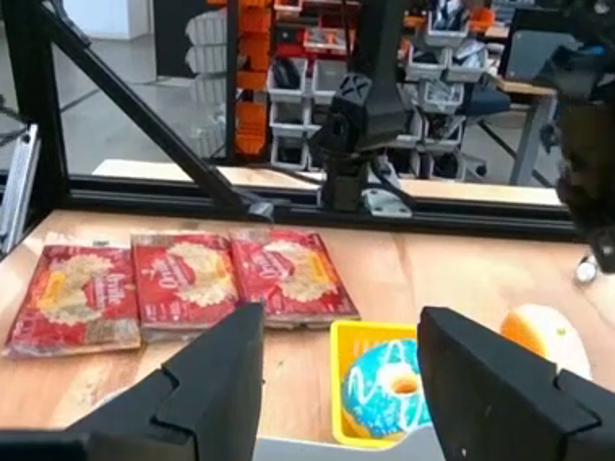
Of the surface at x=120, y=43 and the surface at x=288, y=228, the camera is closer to the surface at x=288, y=228.
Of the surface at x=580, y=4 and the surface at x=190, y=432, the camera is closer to the surface at x=190, y=432.
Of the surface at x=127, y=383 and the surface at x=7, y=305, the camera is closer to the surface at x=127, y=383.
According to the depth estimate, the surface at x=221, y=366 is 7.4 centimetres from the camera.
